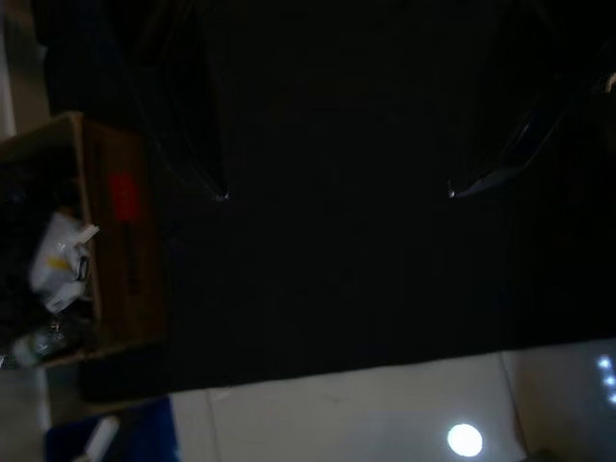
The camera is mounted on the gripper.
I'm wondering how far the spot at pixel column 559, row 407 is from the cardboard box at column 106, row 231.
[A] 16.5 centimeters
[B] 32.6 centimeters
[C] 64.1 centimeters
[C]
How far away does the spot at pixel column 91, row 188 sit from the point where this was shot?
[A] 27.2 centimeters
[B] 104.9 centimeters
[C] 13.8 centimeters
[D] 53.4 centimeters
[D]
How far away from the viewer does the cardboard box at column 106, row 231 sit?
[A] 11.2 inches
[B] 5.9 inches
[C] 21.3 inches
[C]
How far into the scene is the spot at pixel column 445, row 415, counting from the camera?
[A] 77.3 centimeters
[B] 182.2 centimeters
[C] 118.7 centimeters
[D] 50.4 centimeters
[D]
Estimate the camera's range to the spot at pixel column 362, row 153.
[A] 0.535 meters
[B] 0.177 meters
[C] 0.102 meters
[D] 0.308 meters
[A]
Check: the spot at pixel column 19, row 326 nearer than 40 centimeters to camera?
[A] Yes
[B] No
[B]
